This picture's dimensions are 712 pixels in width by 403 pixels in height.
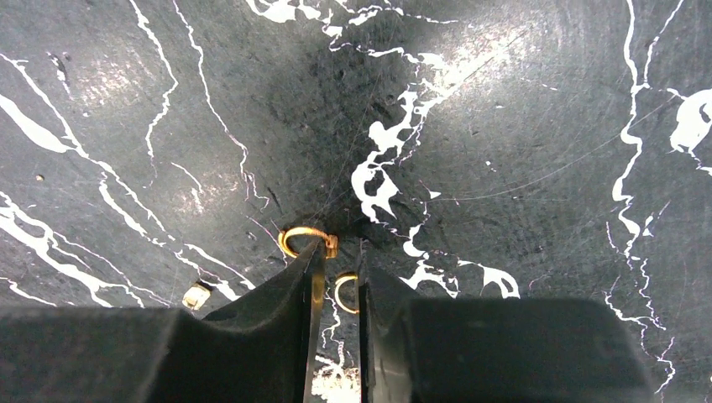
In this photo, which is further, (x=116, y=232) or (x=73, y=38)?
(x=116, y=232)

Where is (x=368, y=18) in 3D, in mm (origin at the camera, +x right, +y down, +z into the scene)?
(3, -54, 105)

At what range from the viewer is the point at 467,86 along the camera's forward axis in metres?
0.115

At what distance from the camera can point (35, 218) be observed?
15.5 centimetres

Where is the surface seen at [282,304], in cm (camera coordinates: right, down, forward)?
(-1.7, 2.2, 8.2)

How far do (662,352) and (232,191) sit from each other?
0.228m

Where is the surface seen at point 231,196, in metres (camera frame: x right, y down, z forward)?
(-0.050, -0.003, 0.144)

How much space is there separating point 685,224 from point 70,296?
282 mm

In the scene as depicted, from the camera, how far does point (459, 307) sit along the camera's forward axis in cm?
3.4

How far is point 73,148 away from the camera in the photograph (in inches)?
5.29

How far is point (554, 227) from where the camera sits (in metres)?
0.145

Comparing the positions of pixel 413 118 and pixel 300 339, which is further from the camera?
pixel 413 118

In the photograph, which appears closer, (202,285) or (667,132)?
(667,132)

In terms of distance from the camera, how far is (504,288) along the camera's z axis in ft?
0.544

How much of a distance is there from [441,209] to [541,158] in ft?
0.131

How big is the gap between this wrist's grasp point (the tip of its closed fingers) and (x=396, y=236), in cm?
2.5

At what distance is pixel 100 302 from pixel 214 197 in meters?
0.102

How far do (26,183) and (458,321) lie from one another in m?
0.182

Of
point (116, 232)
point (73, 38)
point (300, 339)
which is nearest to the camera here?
point (300, 339)

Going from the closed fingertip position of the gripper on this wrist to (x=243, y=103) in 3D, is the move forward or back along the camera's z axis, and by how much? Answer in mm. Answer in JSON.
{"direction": "back", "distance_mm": 28}

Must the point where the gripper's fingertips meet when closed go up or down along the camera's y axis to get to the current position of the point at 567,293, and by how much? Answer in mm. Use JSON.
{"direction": "down", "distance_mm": 23}

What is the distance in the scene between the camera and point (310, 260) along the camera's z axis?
11.8 cm

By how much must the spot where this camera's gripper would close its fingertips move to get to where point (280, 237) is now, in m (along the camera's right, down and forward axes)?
(-0.024, -0.004, 0.005)

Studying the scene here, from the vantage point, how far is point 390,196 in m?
0.140

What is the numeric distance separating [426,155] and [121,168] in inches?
4.55

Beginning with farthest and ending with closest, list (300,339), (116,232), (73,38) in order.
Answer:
1. (116,232)
2. (73,38)
3. (300,339)

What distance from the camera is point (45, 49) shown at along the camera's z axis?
11.4 cm
